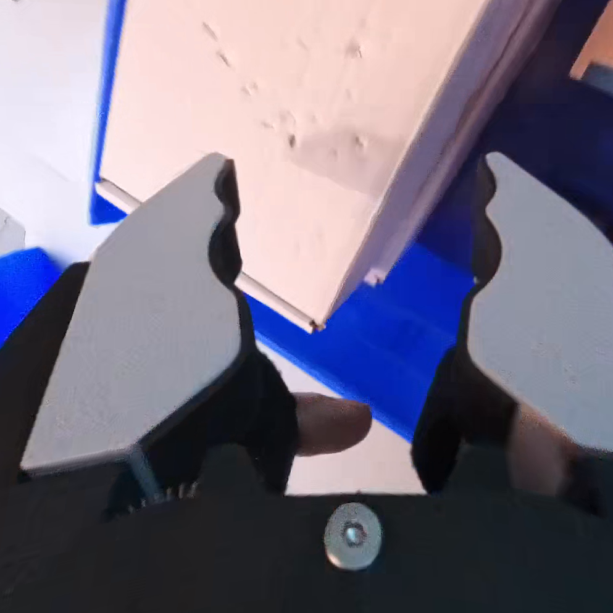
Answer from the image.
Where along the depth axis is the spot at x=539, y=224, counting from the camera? ~92 mm
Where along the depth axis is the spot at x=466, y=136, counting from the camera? ~175 mm
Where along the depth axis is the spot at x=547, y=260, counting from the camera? ~86 mm
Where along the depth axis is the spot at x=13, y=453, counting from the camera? ~70 mm
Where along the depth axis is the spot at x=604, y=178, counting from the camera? ~198 mm
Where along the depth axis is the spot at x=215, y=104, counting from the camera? ~152 mm
